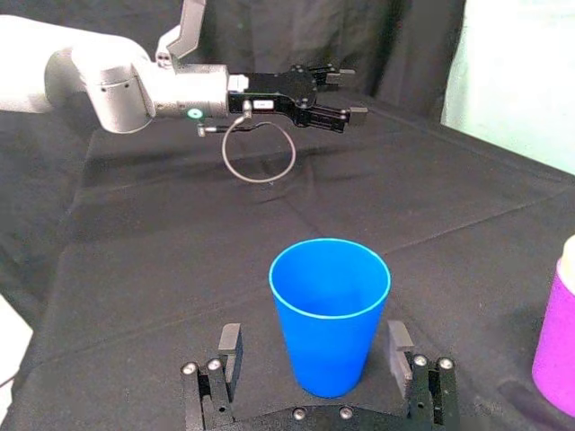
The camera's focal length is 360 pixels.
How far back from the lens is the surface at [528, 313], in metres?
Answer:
~0.263 m.
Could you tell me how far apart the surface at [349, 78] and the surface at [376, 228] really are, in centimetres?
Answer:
~19.1 cm.
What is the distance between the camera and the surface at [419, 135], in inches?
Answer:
~23.1 in.
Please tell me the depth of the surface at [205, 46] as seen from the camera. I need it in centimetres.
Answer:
~76.9 cm.
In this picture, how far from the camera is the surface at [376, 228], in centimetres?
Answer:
~36.5 cm.
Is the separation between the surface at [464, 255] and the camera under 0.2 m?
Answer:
No.
